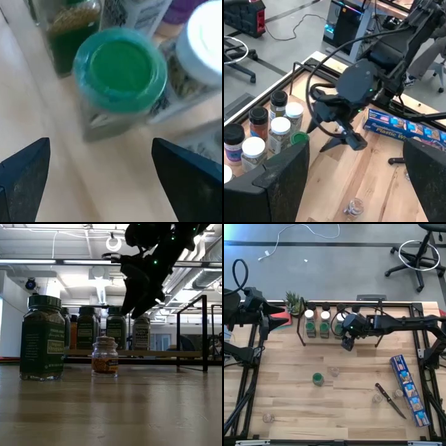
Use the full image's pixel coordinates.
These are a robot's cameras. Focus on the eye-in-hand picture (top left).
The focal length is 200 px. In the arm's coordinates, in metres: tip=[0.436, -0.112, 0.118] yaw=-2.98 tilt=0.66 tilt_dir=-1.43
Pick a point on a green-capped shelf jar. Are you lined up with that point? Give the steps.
Green-capped shelf jar: pixel (120, 64)
Where the gripper would land if lowered straight down: (93, 157)
Error right in the picture ≈ 0.007 m
Error up in the picture ≈ 0.034 m
Picture right, in the arm's axes = (cos(yaw), sin(yaw)) = (cos(-2.98), sin(-2.98)) = (-0.987, -0.161)
Picture up, in the arm's axes = (-sin(yaw), cos(yaw)) = (0.161, -0.987)
Move = error right × picture right + error up × picture up = 0.007 × (-0.987, -0.161) + 0.034 × (0.161, -0.987) = (-0.001, -0.035) m
New position = tip + move = (0.436, -0.112) + (-0.001, -0.035) = (0.435, -0.147) m
Length of the move = √((-0.001)² + (-0.035)²) = 0.035 m
Lined up (within 0.02 m)? 0.035 ≥ 0.02, so no
